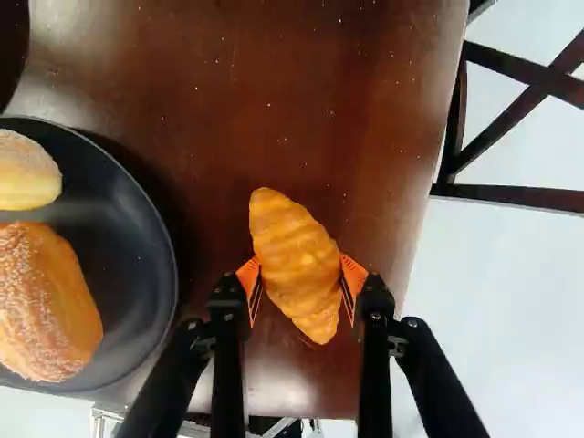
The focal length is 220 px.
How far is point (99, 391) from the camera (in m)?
0.222
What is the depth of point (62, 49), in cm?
16.9
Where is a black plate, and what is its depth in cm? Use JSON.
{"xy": [104, 213], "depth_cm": 19.1}
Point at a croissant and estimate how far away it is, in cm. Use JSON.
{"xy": [297, 253], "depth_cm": 15.8}
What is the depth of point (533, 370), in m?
1.153
